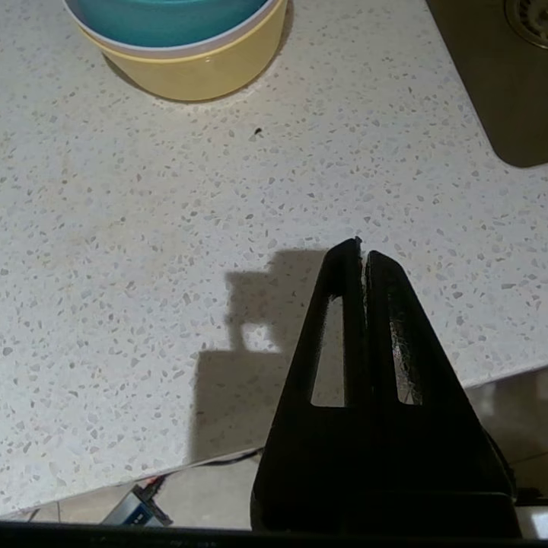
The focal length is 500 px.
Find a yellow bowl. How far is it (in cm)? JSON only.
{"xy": [202, 77], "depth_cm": 26.5}
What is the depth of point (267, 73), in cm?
29.2
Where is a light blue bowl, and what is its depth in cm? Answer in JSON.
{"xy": [151, 23], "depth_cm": 24.5}
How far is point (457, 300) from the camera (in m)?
0.244
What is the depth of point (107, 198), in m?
0.271
